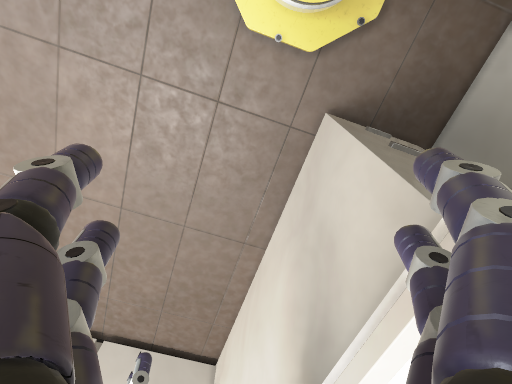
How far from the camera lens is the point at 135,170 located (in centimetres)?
122.2

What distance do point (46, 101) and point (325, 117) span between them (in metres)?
1.082

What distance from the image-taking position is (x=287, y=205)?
1.201m

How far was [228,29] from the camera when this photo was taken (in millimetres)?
988

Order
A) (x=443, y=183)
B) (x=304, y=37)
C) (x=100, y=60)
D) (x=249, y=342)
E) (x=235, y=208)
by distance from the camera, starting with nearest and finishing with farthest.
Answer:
1. (x=443, y=183)
2. (x=304, y=37)
3. (x=100, y=60)
4. (x=249, y=342)
5. (x=235, y=208)

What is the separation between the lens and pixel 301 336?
0.685 meters

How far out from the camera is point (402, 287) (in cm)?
34.0

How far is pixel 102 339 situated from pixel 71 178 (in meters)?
1.963

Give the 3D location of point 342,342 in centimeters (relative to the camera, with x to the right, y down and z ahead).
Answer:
(15.7, 27.4, 51.2)

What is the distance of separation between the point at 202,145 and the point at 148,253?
0.641 m

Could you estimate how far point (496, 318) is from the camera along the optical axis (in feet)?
0.202

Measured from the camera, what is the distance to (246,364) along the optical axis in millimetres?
1075

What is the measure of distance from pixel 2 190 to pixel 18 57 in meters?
1.295

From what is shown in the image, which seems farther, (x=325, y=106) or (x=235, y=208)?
(x=235, y=208)

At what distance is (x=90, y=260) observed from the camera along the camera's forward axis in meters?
0.171

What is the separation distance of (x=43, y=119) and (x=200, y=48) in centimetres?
70.2

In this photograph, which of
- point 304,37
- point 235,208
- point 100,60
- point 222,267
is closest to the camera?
point 304,37

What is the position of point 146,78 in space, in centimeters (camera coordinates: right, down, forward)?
(-41.2, -42.7, 106.1)

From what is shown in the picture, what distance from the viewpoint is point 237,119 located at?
1.121m

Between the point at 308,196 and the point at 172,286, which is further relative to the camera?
the point at 172,286

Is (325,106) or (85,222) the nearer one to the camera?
(325,106)

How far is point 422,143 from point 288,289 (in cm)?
81.4

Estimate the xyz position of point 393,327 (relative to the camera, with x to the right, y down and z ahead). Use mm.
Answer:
(143, 141, 293)
